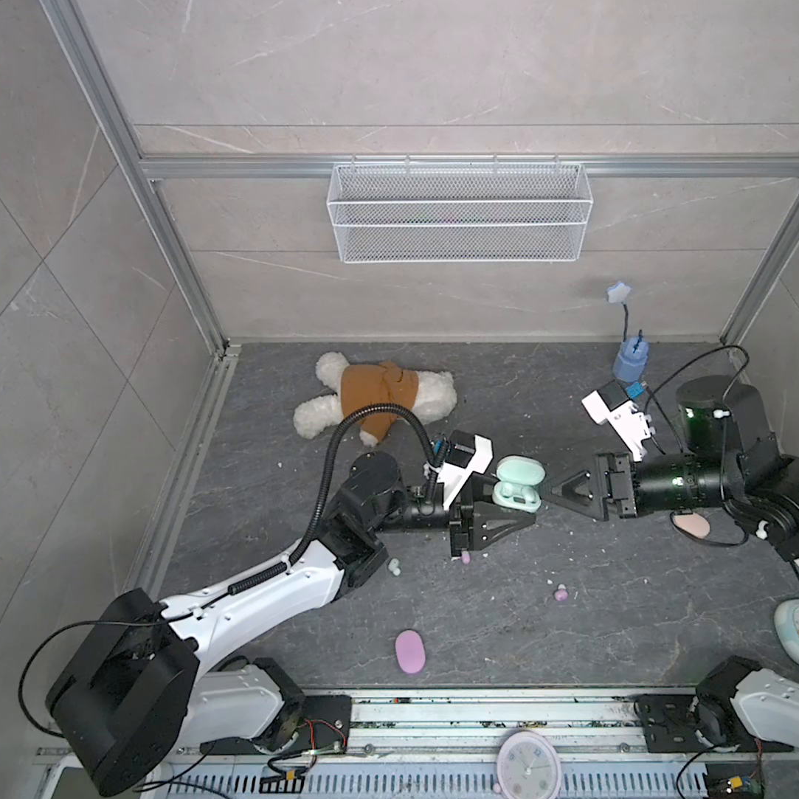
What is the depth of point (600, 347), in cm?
122.2
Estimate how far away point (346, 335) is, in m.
1.27
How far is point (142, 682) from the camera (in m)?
0.41
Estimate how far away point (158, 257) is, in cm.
104.3
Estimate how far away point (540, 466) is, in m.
0.65
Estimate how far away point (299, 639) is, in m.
0.83
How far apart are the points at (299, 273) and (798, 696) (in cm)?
104.0
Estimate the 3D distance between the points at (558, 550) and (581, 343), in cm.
50.6
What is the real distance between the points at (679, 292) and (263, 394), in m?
0.93
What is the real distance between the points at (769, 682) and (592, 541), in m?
0.34
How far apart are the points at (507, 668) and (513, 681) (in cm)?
1.8
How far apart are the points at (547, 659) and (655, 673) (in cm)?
16.1
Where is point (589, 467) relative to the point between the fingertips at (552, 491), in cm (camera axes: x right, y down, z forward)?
2.3, -4.0, -8.0
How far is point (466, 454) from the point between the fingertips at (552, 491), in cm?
11.3
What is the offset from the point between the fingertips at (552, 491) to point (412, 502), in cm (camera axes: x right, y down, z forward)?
-16.2, 1.8, 2.3
